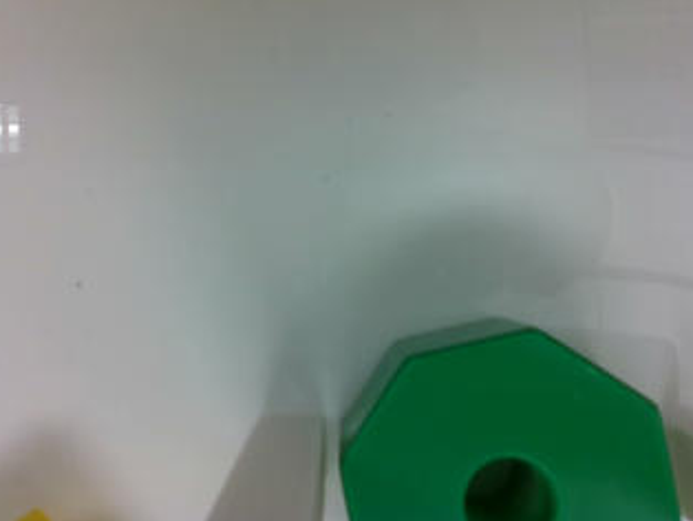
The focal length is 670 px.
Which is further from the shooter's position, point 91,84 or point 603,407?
point 91,84

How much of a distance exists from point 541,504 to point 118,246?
0.341 ft

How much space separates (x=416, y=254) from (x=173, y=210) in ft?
0.18

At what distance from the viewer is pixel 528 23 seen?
152mm

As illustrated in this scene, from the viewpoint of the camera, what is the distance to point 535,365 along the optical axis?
124 millimetres

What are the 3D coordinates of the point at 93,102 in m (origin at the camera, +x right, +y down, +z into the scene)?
(-0.057, -0.035, 0.152)

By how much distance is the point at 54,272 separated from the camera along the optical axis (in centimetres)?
15.3

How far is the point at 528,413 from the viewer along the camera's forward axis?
124mm

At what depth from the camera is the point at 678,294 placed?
0.499 ft

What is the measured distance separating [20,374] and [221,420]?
4.6 centimetres

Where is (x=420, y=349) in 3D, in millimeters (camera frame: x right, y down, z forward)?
(15, 18, 134)

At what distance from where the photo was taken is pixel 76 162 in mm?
152

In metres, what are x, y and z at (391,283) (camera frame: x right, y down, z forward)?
(0.010, 0.005, 0.152)

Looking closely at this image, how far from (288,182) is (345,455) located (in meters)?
0.06

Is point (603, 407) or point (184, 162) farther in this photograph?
point (184, 162)

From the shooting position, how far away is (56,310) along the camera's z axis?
0.501ft

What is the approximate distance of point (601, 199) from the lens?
0.15 m

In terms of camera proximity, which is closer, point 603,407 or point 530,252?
point 603,407

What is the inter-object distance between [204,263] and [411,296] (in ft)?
0.15

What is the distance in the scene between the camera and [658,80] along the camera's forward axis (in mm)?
152

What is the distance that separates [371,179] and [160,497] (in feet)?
0.28
